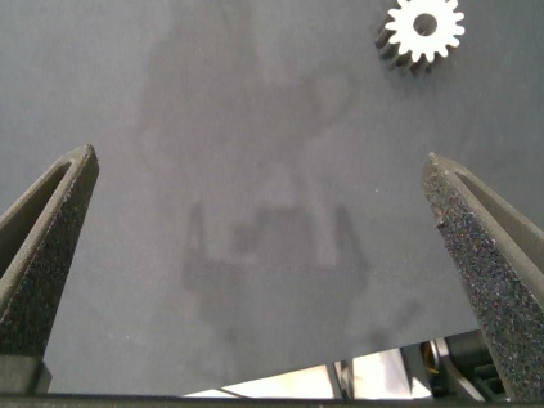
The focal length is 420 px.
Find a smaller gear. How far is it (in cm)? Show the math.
Position in the image: (421, 32)
Edges: (398, 8), (446, 56)
Size in the image = sqrt((446 - 398)^2 + (56 - 8)^2) = 68 px
Real size: about 4.6 cm
Depth = focal length * real size / size in the image = 420 * 4.6 / 68 = 28.4 cm
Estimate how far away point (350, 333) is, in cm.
30.6
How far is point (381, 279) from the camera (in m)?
0.305
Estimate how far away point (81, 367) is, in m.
0.325
